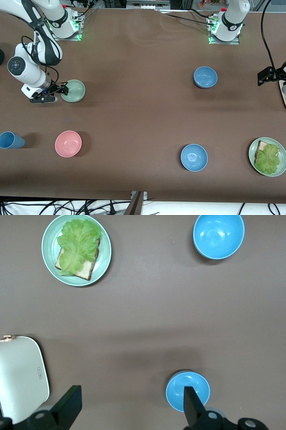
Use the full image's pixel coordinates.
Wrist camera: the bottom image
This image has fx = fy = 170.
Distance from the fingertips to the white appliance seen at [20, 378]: 428 mm.
